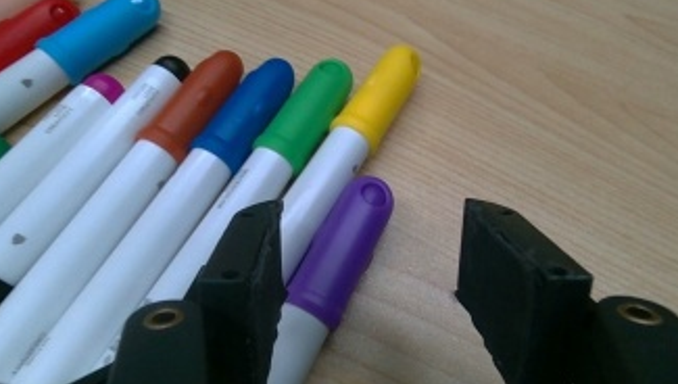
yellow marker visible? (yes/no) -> Yes.
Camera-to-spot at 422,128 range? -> 16.8 cm.
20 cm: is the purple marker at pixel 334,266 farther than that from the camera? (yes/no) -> No.
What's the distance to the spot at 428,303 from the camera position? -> 13.6 cm.
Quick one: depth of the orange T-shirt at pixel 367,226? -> Orange T-shirt not found.
